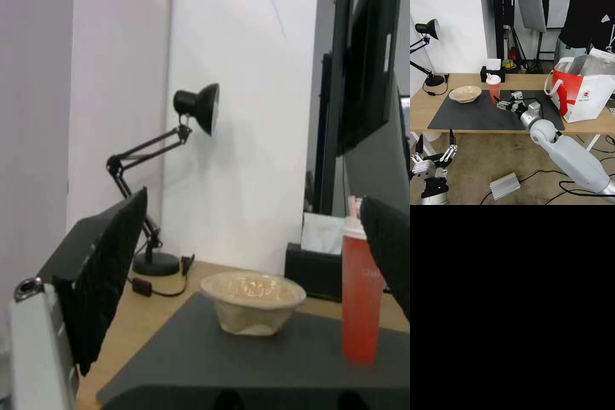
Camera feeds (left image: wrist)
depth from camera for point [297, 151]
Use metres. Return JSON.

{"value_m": 0.922}

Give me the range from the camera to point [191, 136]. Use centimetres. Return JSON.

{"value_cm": 105.2}

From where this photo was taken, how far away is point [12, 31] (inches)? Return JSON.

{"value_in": 37.2}

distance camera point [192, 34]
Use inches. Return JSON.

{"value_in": 41.2}

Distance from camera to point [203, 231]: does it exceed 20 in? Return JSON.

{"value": true}

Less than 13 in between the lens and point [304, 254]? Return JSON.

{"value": false}

